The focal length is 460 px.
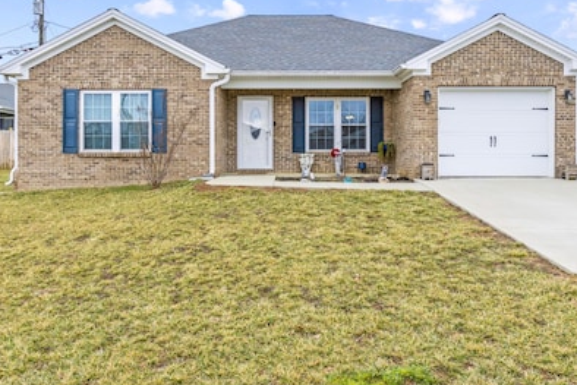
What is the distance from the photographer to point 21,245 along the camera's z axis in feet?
22.5

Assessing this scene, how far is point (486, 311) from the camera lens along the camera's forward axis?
13.1 feet

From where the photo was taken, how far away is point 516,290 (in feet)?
14.4

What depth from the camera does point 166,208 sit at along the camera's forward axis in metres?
8.54

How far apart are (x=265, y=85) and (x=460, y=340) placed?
1029 cm

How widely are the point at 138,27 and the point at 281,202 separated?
251 inches

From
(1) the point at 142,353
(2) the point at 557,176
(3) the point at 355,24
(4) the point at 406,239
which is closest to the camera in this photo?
(1) the point at 142,353

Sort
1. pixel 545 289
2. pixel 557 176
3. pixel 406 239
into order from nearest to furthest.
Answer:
pixel 545 289 → pixel 406 239 → pixel 557 176

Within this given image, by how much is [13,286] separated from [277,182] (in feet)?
21.2

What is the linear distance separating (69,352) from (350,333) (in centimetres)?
218

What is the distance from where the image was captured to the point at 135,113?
38.6 feet

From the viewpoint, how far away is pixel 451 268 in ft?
16.7

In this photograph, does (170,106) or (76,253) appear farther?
(170,106)

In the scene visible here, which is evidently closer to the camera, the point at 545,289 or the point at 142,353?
the point at 142,353

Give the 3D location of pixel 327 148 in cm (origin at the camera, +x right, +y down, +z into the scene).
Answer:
(115, -133, 1361)

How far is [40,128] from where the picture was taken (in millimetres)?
11883

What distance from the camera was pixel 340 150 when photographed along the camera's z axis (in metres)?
13.5

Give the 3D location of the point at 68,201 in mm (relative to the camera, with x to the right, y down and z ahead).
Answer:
(-4726, 162, 10029)

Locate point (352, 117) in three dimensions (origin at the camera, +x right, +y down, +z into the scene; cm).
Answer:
(188, -223, 1350)

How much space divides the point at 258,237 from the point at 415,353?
11.2ft

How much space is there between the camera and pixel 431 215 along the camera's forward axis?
739 centimetres

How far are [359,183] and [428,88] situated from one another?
306 centimetres
